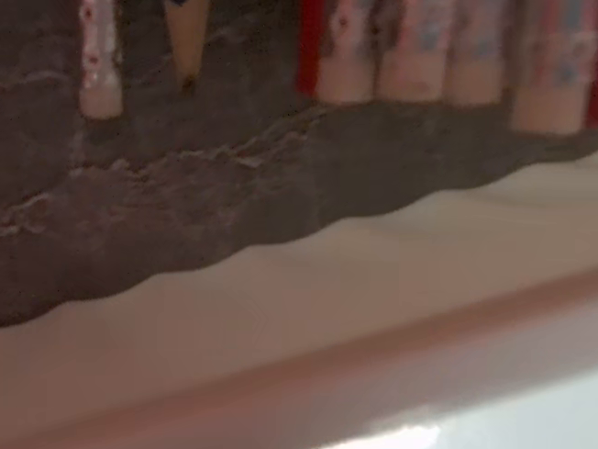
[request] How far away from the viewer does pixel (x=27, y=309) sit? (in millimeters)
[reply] 99 mm.
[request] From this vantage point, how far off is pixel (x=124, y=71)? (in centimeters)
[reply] 9.7 cm.
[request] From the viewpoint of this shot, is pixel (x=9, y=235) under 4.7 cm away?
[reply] No.
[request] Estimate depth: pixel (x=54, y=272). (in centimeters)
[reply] 10.0 cm.
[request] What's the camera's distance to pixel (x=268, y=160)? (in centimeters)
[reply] 10.7 cm.
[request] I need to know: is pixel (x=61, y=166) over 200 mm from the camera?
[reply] No.
